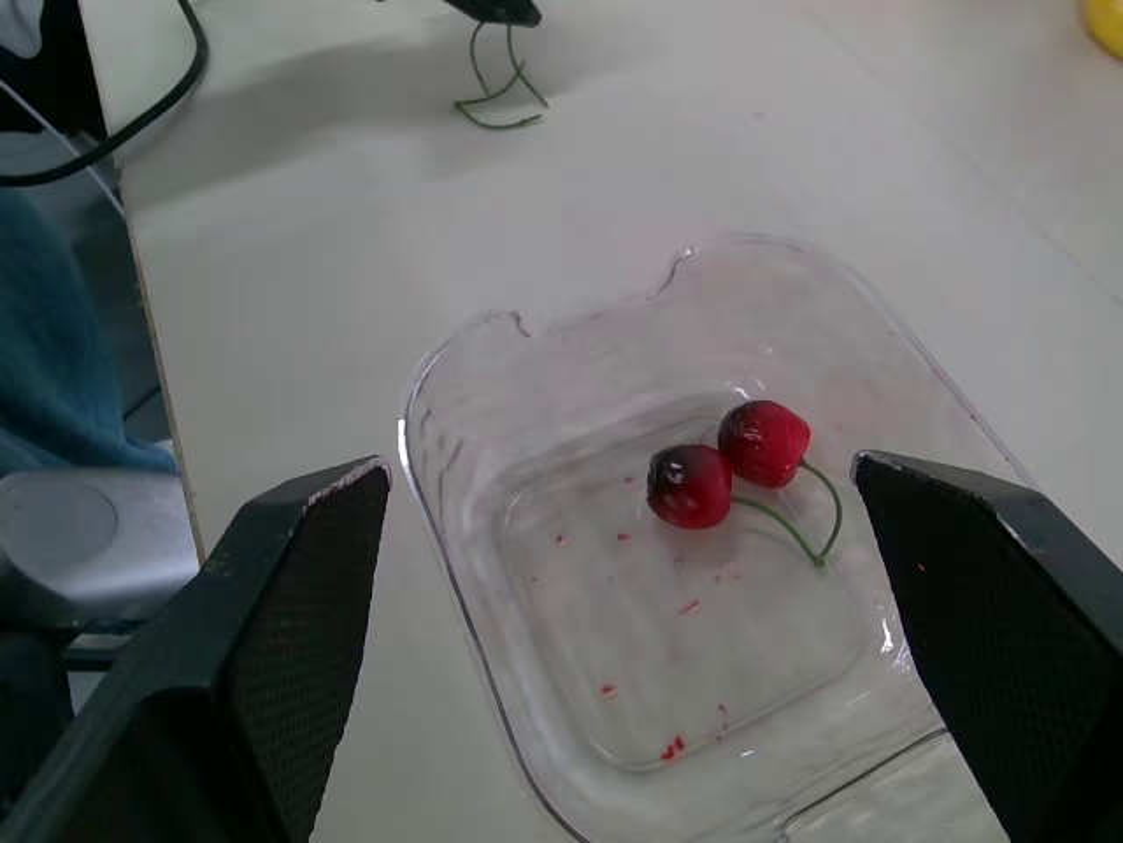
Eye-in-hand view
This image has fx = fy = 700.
What would you say the width of the glossy red cherry @ (x=688, y=475) is, in inches? Tell me briefly.
Answer:
I'd put it at 1.1 in.
What distance is the glossy red cherry @ (x=688, y=475) from the camera at, in inches? Tell me briefly.
Answer:
9.3 in or so.
At what distance from the camera does the green stem @ (x=755, y=504) appear, in inches? Tell me briefly.
Answer:
Close to 9.9 in.
